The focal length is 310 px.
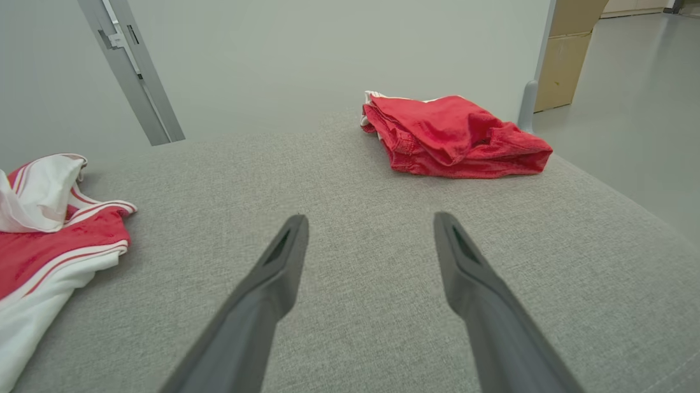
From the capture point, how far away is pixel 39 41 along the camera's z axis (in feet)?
1.880

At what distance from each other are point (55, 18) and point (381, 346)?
793 millimetres

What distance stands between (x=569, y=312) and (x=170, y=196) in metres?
0.349

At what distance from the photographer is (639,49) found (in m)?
2.015

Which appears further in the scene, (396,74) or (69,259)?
(396,74)

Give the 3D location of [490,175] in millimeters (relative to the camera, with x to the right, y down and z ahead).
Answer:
(136, -20, 299)

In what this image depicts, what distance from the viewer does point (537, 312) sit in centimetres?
19.3

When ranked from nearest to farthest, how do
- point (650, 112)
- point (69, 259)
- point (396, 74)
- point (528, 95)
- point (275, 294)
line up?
1. point (275, 294)
2. point (69, 259)
3. point (396, 74)
4. point (528, 95)
5. point (650, 112)

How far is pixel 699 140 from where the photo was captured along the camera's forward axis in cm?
113.2

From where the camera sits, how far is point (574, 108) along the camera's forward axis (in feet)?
4.736

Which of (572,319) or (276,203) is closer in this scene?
(572,319)

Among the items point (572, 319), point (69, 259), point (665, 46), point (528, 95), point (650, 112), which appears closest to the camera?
point (572, 319)

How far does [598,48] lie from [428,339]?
285.3cm

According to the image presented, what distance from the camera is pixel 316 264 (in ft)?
0.758

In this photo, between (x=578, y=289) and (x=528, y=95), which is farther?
(x=528, y=95)

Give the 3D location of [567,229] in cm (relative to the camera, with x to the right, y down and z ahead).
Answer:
(17.5, 2.6, 24.5)

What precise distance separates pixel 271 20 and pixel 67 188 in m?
0.517

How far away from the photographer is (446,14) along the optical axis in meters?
0.737

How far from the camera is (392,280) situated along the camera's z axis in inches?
8.55

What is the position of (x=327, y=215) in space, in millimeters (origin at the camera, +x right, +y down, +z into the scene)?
(-19, 17, 271)

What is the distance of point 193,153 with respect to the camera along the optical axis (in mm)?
400

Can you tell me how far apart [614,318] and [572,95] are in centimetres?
157.8

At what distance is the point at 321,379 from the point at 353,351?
0.023m
